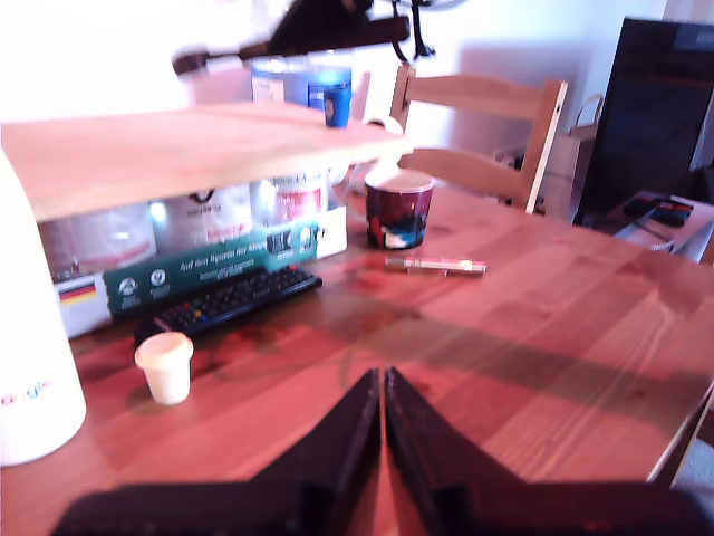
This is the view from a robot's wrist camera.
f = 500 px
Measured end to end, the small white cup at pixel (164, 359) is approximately 5.1 centimeters.
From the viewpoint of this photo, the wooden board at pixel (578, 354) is 43.2 centimeters away.
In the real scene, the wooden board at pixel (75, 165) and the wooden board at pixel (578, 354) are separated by 43.3 centimeters, point to point.
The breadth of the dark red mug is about 7.5 centimeters.
